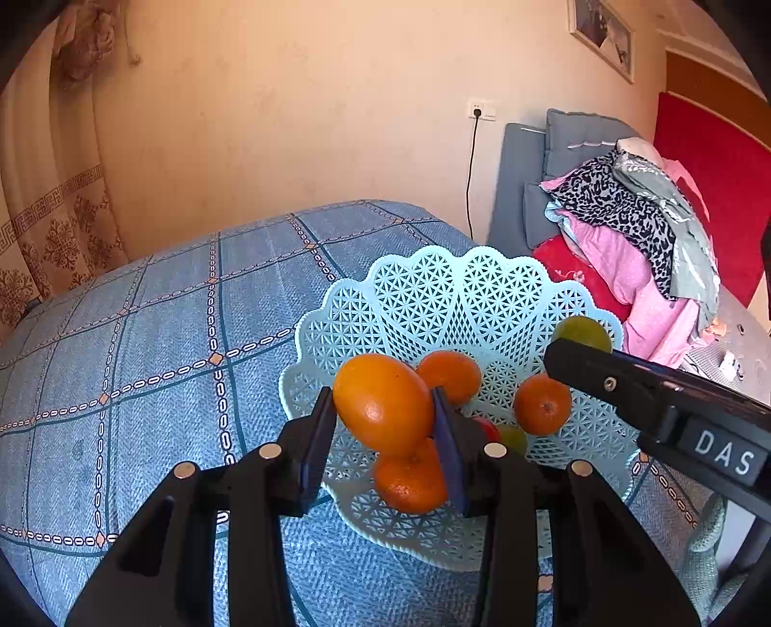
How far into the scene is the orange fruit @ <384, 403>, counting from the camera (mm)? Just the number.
102
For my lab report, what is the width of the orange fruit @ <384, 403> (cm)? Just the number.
4
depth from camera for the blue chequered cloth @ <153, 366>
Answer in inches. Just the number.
8
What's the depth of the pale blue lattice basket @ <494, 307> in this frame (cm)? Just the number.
23
